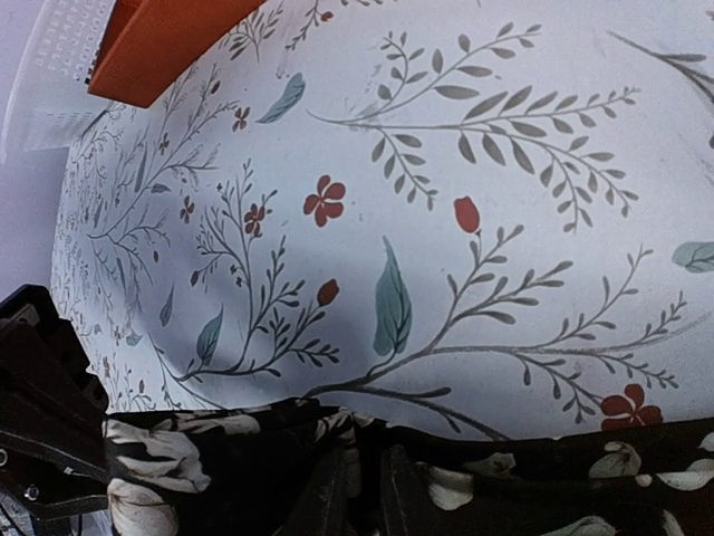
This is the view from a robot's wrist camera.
Determine the additional camera distance of the spot at (98, 265) over the flowered cloth located at (469, 168). Reply in plain English.
The distance from the camera to the spot at (98, 265) exceeds that to the flowered cloth located at (469, 168) by 18.1 centimetres.
Q: distance between the spot at (98, 265) and the flowered cloth located at (469, 168)? Reply in plain English.
The spot at (98, 265) and the flowered cloth located at (469, 168) sit about 31.0 centimetres from each other.
Camera-wise, the spot at (42, 139) or the spot at (642, 145), which is closer? Reply in plain English.
Of the spot at (642, 145) and the spot at (42, 139), the one nearer the lens is the spot at (642, 145).
is the spot at (119, 459) further away than 3 centimetres from cam
(Y/N)
Y.
